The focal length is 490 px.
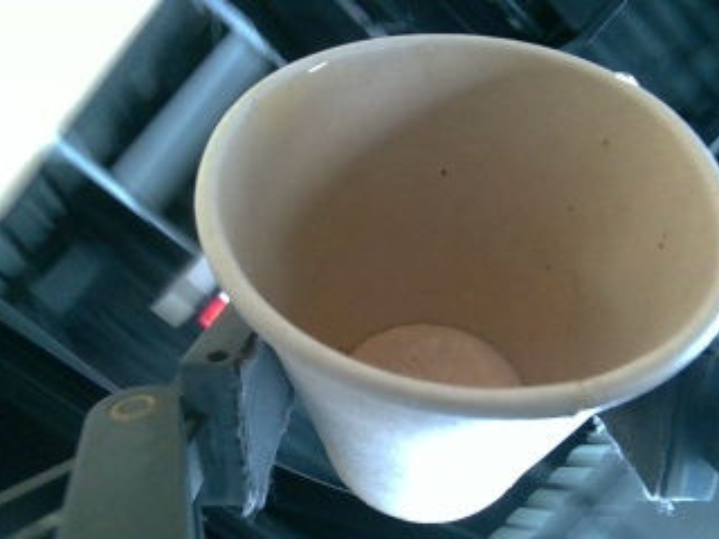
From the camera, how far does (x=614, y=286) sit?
0.281 feet

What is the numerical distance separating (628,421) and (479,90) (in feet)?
0.21

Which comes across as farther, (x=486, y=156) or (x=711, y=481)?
(x=486, y=156)

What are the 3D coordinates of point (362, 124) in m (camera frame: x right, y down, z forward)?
(0.001, -0.027, 0.092)

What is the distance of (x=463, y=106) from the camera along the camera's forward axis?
0.09 m

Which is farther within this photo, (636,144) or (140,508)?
(636,144)

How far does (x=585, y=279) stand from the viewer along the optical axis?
94mm

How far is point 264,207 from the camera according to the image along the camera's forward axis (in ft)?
0.28

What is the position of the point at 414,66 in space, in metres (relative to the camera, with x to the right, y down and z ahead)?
(0.010, -0.037, 0.087)

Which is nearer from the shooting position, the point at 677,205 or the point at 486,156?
the point at 677,205

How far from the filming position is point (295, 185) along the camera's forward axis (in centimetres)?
9.1

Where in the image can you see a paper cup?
(468, 279)

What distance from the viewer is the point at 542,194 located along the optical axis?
0.10 metres

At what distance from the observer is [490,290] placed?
135 mm

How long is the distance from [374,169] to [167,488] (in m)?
0.07

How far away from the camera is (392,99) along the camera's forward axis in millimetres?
91

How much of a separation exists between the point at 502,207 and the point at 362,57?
0.154 ft
